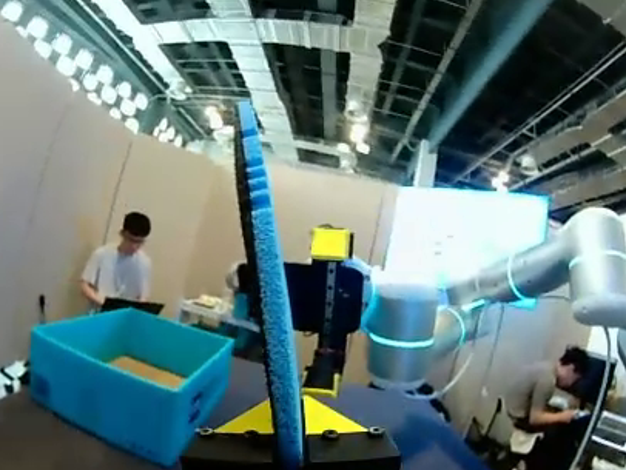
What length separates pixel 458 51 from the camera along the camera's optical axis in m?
4.206

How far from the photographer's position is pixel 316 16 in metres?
3.947

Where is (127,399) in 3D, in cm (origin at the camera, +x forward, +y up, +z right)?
(36.8, -23.0, -26.6)

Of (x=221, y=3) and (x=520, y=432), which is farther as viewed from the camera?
(x=221, y=3)

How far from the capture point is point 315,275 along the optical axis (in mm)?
306

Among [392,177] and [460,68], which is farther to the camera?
[392,177]

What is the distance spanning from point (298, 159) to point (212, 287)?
5.405m

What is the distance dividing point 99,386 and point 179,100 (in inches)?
283.33

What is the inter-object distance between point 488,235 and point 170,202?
2333 mm

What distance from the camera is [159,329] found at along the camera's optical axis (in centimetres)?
73.3

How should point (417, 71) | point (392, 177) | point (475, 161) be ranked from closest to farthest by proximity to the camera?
point (417, 71) < point (475, 161) < point (392, 177)

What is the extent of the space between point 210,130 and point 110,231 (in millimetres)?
5492

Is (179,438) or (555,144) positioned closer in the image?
(179,438)

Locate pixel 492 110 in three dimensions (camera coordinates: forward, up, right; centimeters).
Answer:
(512.3, 241.1, 333.9)

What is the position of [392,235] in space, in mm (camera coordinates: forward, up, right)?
(2196, 6, 544)

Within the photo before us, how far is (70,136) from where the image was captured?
1.527 m

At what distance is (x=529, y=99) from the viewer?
4.357 meters

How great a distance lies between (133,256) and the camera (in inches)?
78.27

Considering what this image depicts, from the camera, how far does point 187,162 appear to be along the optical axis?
2567 mm

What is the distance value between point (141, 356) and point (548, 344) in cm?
253.6

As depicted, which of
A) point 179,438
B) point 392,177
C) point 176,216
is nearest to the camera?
point 179,438

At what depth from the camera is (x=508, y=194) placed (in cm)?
165.4

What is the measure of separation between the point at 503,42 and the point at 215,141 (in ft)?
20.434
